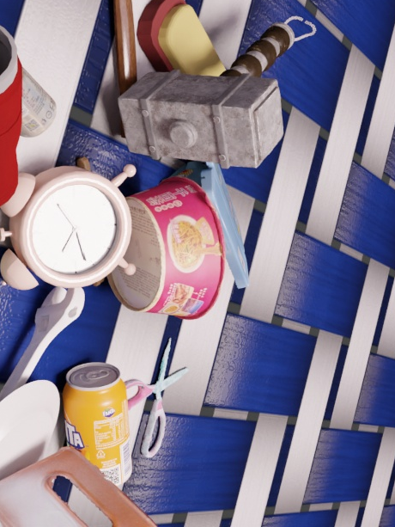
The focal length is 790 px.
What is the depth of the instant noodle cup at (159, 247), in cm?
95.2
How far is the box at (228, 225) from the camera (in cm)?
109.4
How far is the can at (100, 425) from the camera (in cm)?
97.8
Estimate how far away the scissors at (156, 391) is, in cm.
111.3
